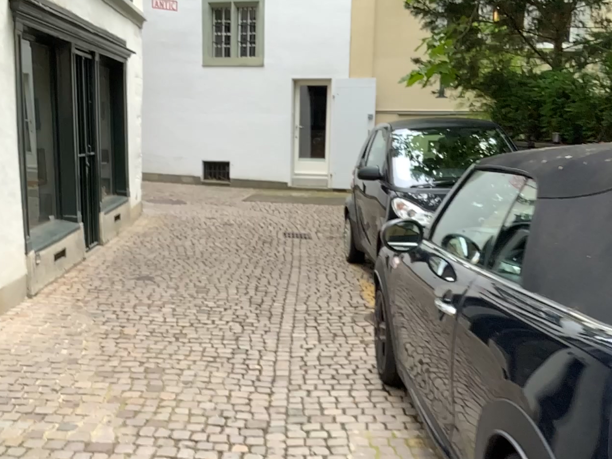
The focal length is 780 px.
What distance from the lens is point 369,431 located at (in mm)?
3904

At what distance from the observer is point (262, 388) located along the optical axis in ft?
14.8

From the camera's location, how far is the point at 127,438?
3660 mm

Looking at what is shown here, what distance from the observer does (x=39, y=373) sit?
14.9 feet

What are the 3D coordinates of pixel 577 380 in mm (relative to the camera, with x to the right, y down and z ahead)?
(655, 366, 1923)

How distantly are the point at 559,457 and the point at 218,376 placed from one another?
2.94m

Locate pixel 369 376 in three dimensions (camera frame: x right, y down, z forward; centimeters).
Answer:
(39, 91, 482)

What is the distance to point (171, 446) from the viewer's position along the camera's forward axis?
3612 millimetres

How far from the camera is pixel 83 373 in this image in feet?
15.1

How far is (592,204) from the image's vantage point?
7.65ft

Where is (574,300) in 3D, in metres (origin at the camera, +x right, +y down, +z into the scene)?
(0.73, 0.19, 2.19)

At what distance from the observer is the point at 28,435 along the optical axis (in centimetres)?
362

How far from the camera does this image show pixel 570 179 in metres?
2.50
